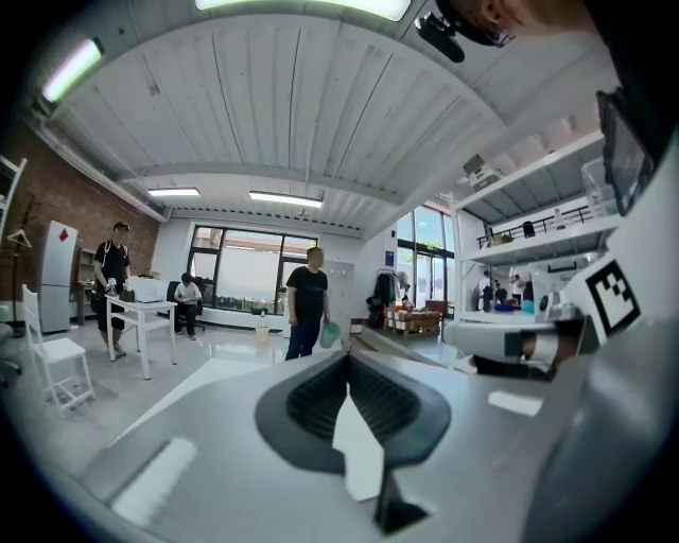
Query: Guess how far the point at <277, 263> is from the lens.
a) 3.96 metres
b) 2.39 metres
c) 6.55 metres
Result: a
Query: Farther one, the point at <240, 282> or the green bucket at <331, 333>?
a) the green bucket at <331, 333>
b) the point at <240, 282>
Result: b
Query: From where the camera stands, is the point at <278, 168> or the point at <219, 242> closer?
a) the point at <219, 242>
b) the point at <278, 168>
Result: b
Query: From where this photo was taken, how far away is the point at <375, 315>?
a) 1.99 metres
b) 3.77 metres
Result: b
